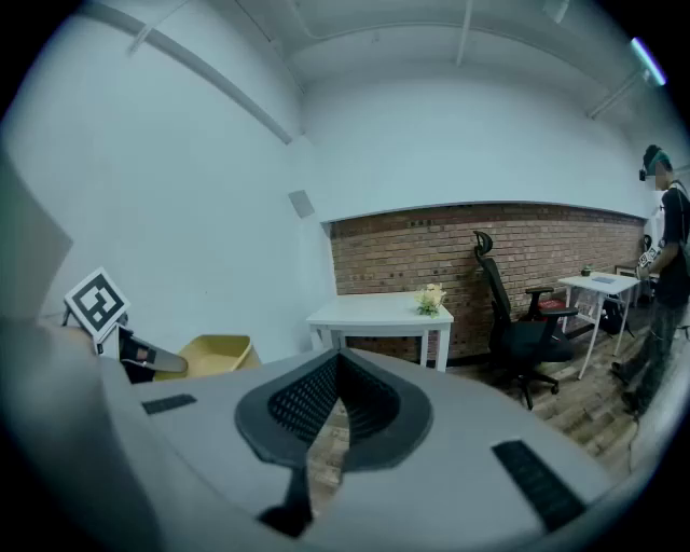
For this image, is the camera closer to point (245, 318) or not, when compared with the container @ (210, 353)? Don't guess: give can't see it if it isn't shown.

nope

